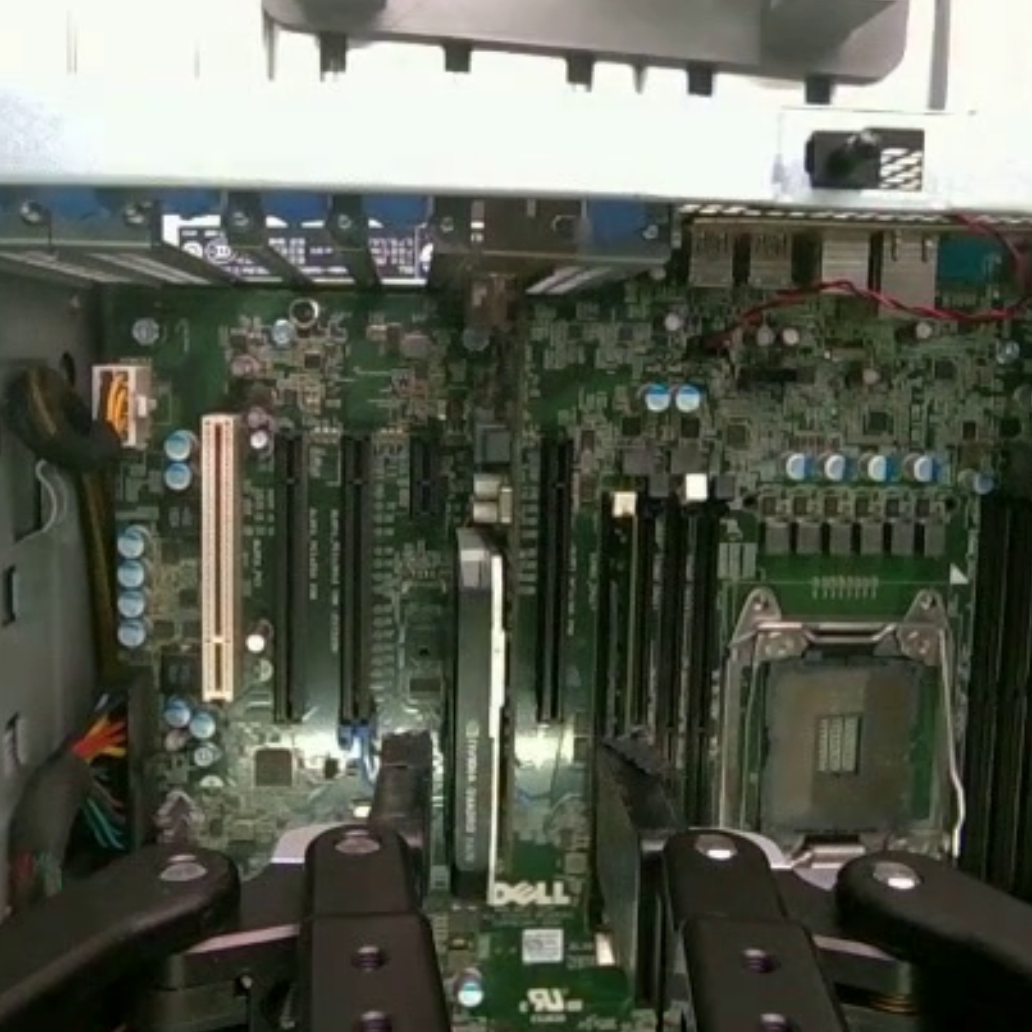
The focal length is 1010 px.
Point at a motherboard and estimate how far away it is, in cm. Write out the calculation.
Location: (659, 510)
Endpoints: (155, 680), (982, 595)
Size in pixels = sqrt((982 - 155)^2 + (680 - 595)^2) = 831 px
Physical size: about 26.6 cm
Depth = focal length * physical size / size in pixels = 1010 * 26.6 / 831 = 32.3 cm
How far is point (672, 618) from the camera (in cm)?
32.0
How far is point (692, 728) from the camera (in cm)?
32.4
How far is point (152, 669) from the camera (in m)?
0.31
